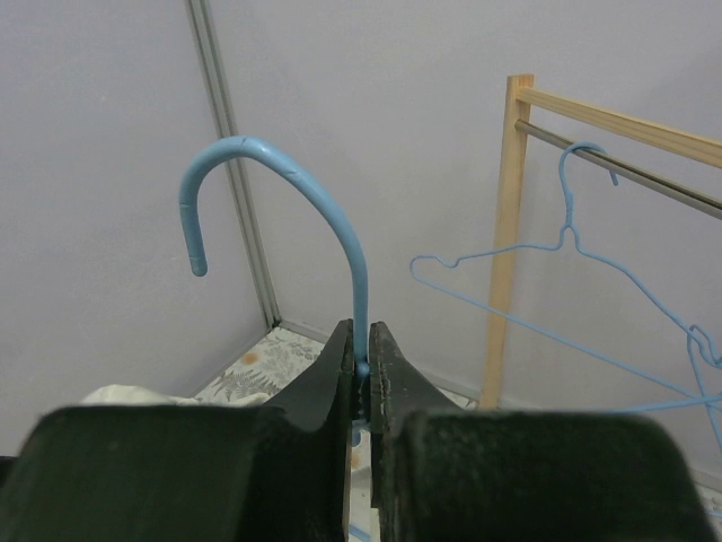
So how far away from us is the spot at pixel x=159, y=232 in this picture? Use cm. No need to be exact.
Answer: Depth: 83 cm.
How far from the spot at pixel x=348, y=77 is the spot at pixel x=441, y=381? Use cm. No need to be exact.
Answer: ~61 cm
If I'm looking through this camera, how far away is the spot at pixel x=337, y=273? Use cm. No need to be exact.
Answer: Approximately 95 cm.
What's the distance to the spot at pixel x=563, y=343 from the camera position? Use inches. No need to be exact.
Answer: Roughly 29 in.
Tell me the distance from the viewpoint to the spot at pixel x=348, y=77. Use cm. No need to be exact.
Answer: Approximately 70 cm.
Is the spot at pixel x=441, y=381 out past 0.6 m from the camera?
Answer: Yes.
